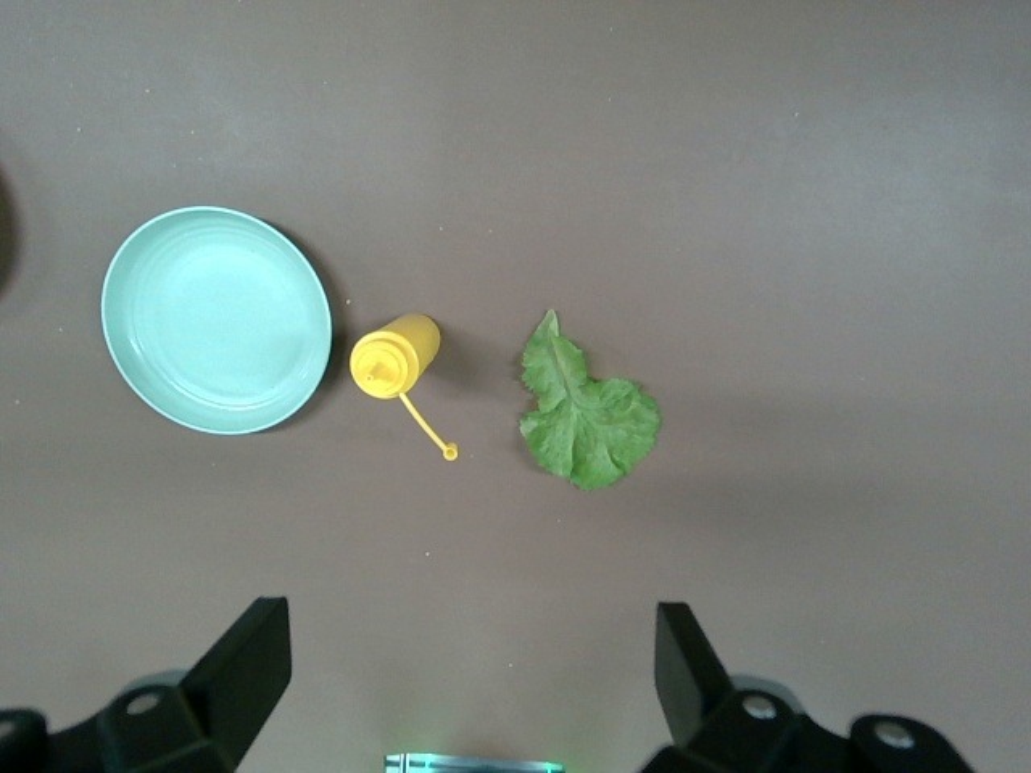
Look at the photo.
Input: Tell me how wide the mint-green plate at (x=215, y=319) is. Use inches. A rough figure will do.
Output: About 8 inches, judging by the image.
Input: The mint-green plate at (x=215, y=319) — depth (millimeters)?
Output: 556 millimeters or so.
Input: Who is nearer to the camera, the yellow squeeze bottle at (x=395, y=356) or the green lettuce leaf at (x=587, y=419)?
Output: The yellow squeeze bottle, by the look of it.
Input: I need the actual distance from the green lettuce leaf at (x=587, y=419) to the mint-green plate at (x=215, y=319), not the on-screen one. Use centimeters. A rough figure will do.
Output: Around 35 centimeters.
